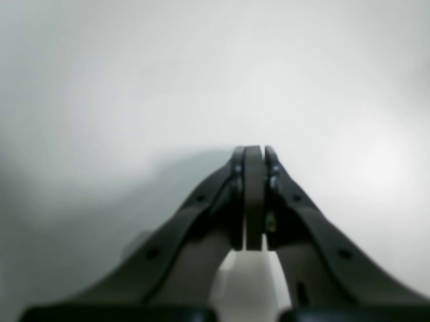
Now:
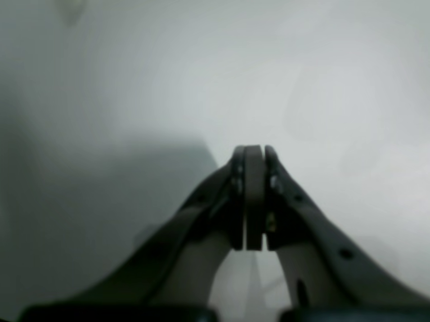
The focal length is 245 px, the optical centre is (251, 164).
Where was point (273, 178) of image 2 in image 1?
on the gripper
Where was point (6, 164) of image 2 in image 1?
out of view
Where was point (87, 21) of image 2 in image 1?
out of view
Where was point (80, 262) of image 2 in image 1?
out of view
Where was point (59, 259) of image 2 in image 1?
out of view
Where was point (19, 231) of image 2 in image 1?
out of view
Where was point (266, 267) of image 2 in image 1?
out of view
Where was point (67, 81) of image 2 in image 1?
out of view
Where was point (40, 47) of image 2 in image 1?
out of view
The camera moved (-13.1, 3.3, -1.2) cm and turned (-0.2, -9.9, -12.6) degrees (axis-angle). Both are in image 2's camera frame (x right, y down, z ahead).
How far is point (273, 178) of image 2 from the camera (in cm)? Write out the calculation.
Same point in image 1: it moves with the camera, so can't triangulate
Estimated depth ≈ 9.3 cm
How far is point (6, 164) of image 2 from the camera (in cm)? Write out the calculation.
Same point in image 1: out of view, so can't triangulate
Estimated depth ≈ 17.5 cm
